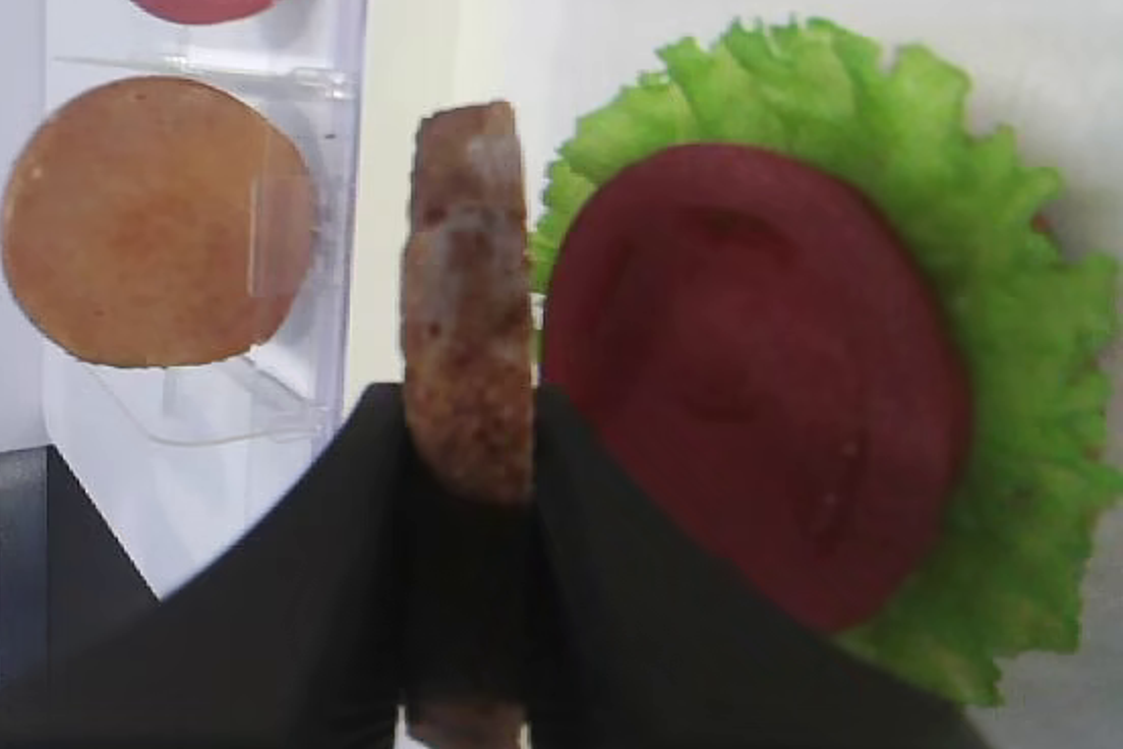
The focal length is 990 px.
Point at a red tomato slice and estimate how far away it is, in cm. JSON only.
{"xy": [745, 334], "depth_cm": 15.8}
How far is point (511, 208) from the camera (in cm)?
10.8
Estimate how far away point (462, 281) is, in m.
0.102
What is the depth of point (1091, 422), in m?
0.125
